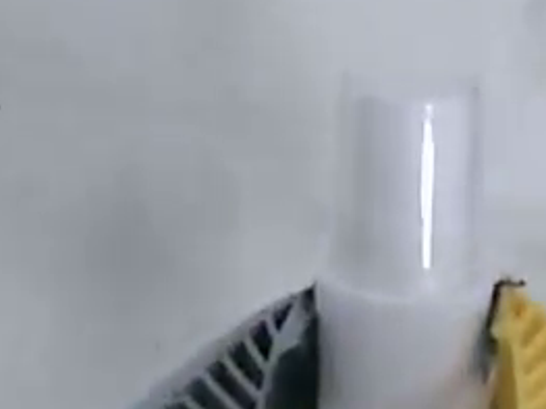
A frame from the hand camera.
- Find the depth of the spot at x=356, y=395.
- 124 mm
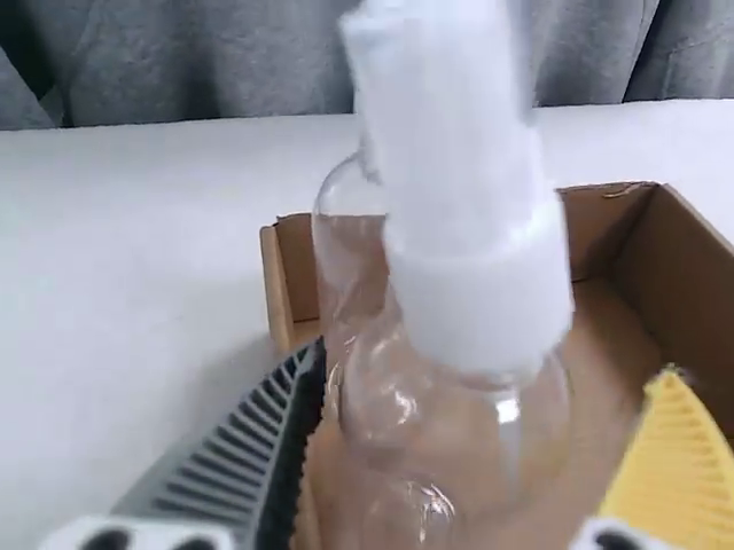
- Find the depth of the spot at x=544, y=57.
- 299 mm
